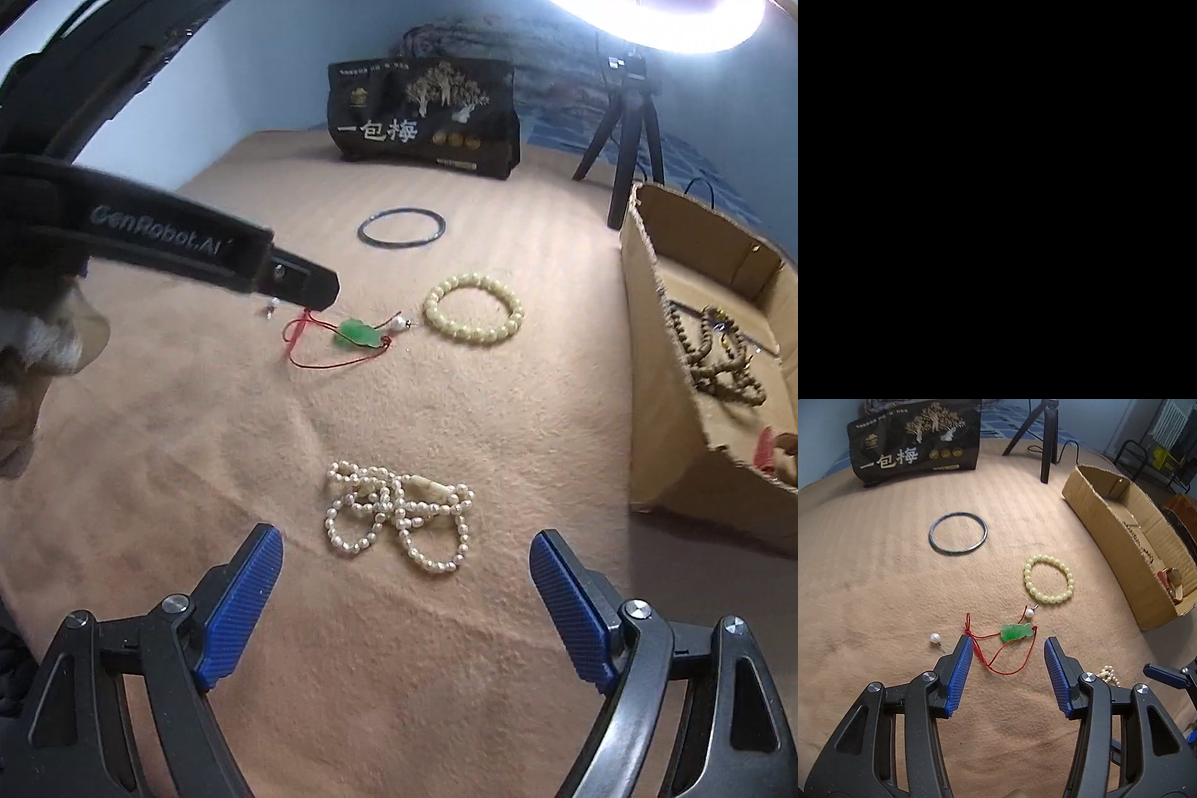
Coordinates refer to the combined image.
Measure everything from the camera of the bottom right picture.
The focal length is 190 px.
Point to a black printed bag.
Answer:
(914, 441)

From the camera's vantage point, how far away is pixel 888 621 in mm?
164

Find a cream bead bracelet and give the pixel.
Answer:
[1048, 578]

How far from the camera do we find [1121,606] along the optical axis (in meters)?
0.202

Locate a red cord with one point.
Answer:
[1006,673]

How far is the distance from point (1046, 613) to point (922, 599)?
0.125m

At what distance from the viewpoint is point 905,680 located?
144 mm

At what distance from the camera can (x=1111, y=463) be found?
45.1cm

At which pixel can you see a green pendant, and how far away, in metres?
(1016, 632), 0.172 metres

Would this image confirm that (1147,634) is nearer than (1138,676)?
No

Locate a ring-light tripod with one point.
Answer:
[1047,438]

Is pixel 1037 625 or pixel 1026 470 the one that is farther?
pixel 1026 470

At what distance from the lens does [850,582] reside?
173 millimetres

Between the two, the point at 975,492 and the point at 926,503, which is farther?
the point at 975,492

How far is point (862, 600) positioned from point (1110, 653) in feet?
0.907

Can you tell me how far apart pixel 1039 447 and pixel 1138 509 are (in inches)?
11.50

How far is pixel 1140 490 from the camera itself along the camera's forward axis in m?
0.246

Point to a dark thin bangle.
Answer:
(958, 534)

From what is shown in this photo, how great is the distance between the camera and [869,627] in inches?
6.22

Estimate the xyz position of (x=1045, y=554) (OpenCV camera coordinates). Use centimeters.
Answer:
(5.8, -5.3, 21.8)

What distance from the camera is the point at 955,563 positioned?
199 mm

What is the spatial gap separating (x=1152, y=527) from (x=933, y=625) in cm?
39.8

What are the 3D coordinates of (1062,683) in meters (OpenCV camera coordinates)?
(0.029, 0.038, 0.076)
